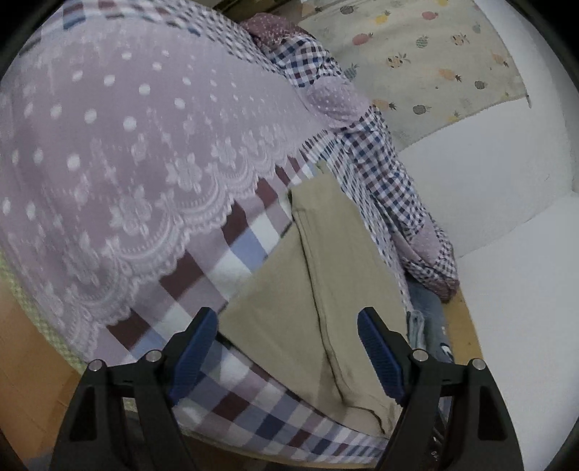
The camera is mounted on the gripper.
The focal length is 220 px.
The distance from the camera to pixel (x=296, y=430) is one hundred fifty-eight millimetres.
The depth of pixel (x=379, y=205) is nine hundred thirty-six millimetres.
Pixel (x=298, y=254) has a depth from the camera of one hundred seventy-eight millimetres.
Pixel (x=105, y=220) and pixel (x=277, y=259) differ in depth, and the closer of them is pixel (x=105, y=220).
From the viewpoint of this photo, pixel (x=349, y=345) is one hundred ninety-five millimetres away.
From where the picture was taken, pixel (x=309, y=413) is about one hundred sixty-nine millimetres away.
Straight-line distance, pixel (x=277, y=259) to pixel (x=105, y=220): one hundred sixteen millimetres.
